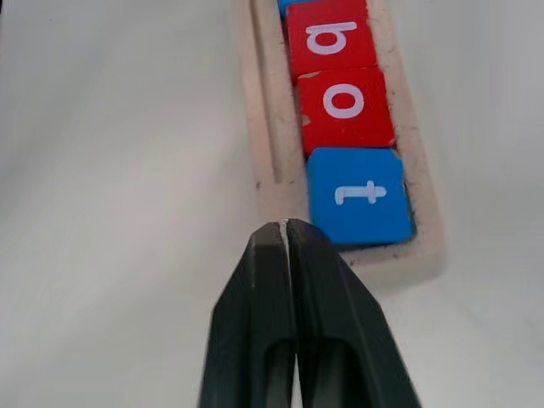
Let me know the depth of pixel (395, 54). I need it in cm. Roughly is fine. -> The camera sees pixel (395, 54) at a depth of 13 centimeters.
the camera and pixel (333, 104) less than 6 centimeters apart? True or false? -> False
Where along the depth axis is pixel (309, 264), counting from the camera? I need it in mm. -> Pixel (309, 264) appears at a camera distance of 71 millimeters.
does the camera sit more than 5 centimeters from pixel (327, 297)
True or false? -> True
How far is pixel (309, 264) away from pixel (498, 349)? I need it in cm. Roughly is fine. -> Going straight from pixel (309, 264) to pixel (498, 349) covers 9 centimeters.
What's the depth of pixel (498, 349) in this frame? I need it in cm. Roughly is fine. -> Pixel (498, 349) sits 11 centimeters from the camera.
